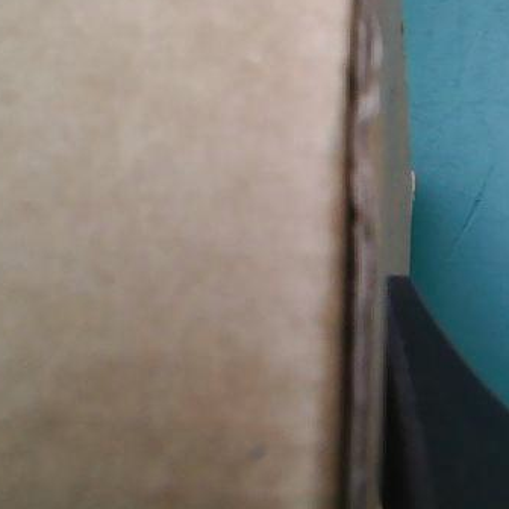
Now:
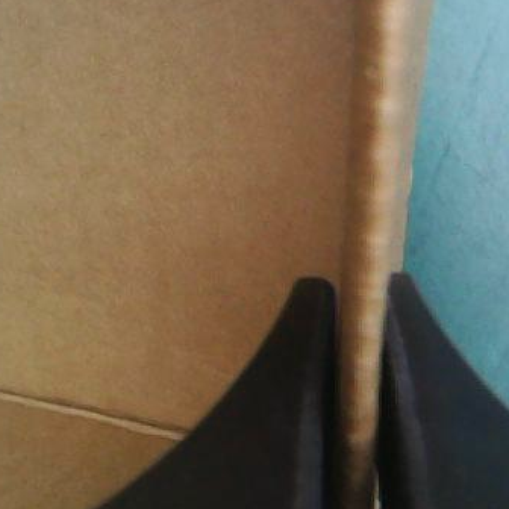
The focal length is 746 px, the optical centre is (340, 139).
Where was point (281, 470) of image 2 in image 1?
on the gripper
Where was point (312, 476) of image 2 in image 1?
on the gripper
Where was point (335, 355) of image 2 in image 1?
on the gripper
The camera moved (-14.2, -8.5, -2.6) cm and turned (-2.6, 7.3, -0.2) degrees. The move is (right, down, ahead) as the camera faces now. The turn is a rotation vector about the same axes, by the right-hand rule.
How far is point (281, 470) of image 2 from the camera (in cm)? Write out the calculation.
In image 1: it moves with the camera, so can't triangulate
Depth by eye ~ 7.0 cm
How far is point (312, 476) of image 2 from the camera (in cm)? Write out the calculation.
In image 1: it moves with the camera, so can't triangulate
Depth by eye ~ 7.0 cm
